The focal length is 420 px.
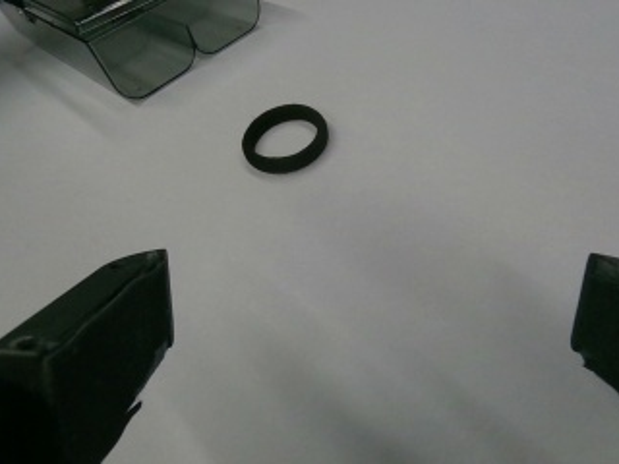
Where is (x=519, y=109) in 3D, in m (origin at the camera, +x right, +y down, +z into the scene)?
(0.102, -0.060, 0.199)

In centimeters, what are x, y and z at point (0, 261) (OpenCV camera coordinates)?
(-14.9, 1.5, 20.9)

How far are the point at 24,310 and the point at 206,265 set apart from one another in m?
0.082

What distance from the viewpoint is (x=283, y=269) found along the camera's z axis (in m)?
0.171

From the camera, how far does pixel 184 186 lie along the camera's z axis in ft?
0.707

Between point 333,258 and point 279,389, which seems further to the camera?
point 333,258

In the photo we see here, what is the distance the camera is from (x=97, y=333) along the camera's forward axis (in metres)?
0.067

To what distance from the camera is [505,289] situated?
0.473 feet

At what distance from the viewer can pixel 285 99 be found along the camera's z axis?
24.7 centimetres

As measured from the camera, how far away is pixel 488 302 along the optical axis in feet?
0.467

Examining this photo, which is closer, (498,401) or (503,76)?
(498,401)

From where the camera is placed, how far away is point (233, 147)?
0.228 metres

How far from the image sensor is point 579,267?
0.468 feet

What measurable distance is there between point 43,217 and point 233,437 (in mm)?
162

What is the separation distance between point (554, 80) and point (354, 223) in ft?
0.432

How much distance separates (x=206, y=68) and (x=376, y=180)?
0.544 feet

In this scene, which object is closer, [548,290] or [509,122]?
[548,290]
